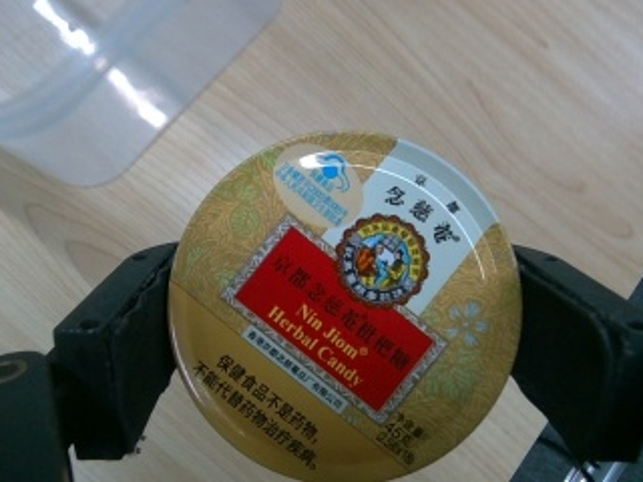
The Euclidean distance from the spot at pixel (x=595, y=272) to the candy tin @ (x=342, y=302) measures 253 millimetres.
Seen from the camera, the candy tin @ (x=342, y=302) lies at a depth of 78 millimetres.
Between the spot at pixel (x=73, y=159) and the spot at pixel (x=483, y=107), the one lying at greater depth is the spot at pixel (x=483, y=107).
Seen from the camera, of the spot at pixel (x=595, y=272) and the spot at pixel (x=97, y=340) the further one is the spot at pixel (x=595, y=272).
